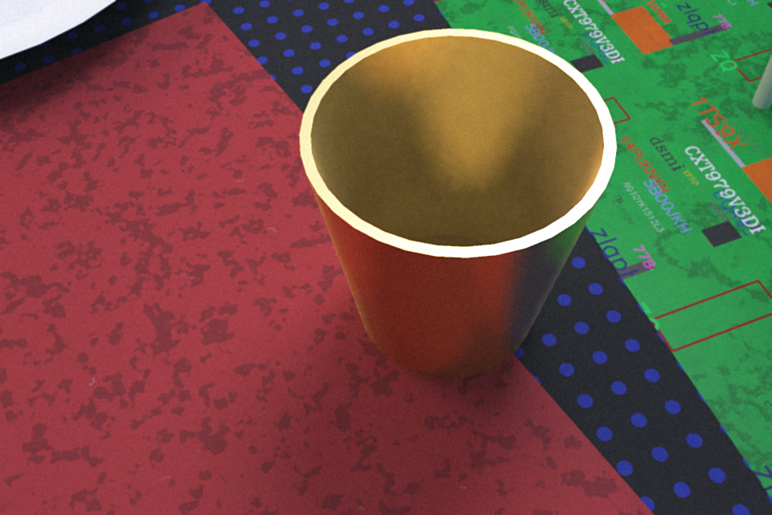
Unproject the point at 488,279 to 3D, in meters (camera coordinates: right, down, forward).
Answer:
(0.027, 0.006, 0.234)

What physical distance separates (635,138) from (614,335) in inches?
43.55

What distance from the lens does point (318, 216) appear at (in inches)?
13.44

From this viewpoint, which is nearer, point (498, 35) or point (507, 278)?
point (507, 278)

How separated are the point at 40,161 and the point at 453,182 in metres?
0.172

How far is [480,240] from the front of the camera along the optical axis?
0.327 metres

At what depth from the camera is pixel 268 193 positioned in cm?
34.9

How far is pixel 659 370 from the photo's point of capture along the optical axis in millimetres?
299

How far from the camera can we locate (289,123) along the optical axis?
0.372 meters

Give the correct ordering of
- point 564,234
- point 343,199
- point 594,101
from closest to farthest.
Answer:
point 564,234 < point 594,101 < point 343,199

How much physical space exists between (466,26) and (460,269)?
4.436ft

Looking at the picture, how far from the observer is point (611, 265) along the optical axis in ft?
1.070

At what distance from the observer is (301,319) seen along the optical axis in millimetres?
314

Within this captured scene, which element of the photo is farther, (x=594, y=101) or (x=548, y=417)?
(x=548, y=417)

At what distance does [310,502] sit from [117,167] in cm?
16.4

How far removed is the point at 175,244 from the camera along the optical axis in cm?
33.5

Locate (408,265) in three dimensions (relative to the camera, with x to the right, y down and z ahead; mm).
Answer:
(6, 2, 230)
